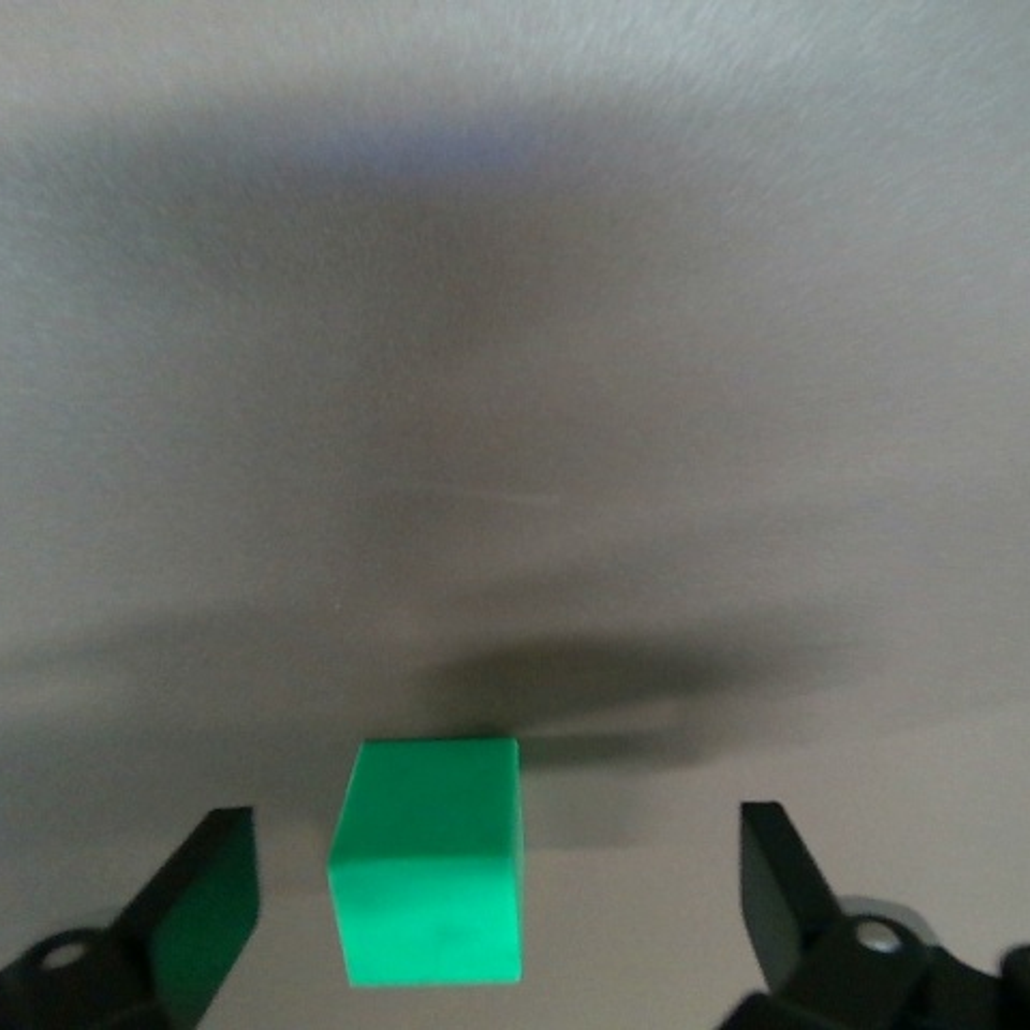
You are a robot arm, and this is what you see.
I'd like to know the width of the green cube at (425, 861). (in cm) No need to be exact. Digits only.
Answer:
4
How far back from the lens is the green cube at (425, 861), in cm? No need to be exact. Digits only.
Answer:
16
